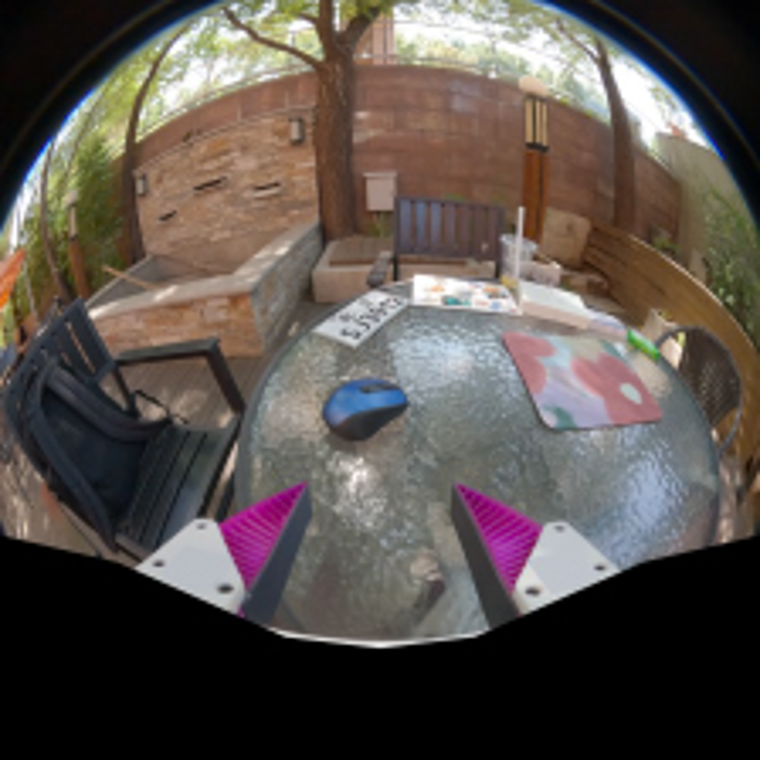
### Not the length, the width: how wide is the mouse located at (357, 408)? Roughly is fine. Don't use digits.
five centimetres

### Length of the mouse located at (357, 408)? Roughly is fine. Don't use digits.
eight centimetres

